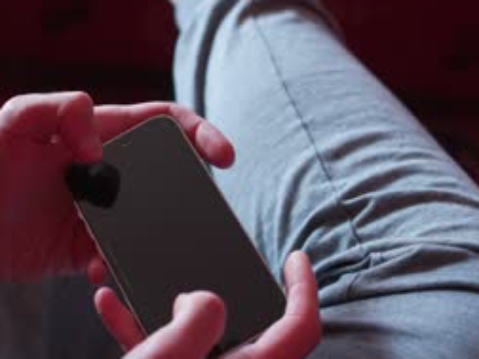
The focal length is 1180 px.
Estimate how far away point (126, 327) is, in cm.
61.2
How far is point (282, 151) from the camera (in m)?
0.70
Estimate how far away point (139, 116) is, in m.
0.68
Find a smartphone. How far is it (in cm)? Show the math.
Pixel: (175, 234)
Edge pixels: (107, 143), (253, 339)
Span in pixels = sqrt((253 - 107)**2 + (339 - 143)**2) = 244 px
Physical span ~ 13.5 cm
Distance from the camera = focal length * physical span / span in pixels = 1180 * 13.5 / 244 = 65.3 cm
